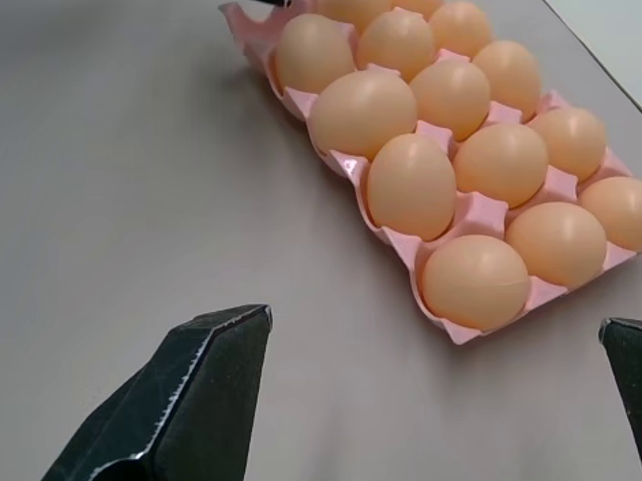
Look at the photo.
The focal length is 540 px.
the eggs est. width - 0.039 m.
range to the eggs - 0.251 m.
